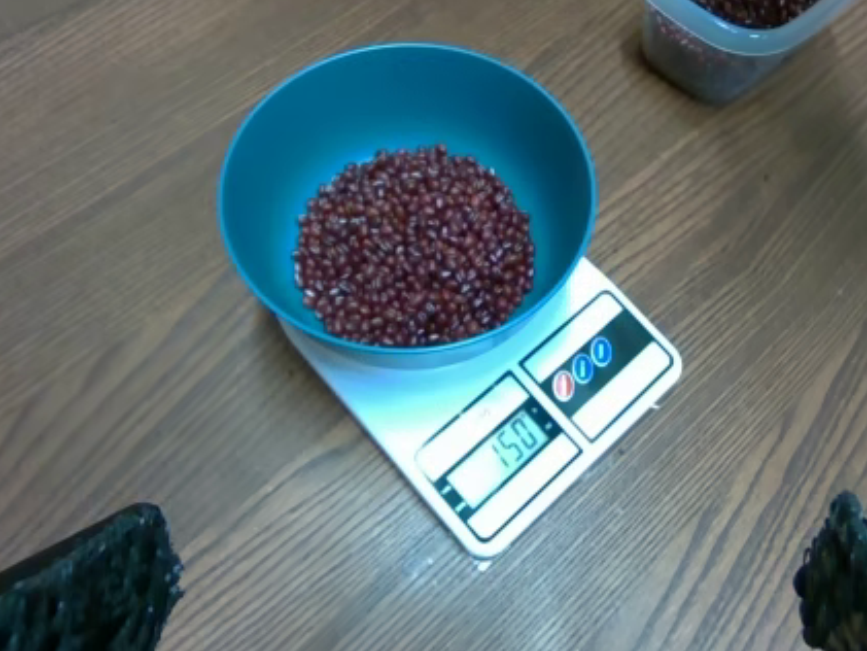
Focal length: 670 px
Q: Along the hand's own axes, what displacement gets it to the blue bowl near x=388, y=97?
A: Left by 0.061 m, up by 0.016 m and forward by 0.295 m.
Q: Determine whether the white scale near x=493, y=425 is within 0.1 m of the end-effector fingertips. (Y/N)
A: N.
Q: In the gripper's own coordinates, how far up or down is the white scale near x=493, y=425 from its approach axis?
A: Down by 0.129 m.
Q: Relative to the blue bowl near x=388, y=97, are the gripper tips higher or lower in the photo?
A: Lower.
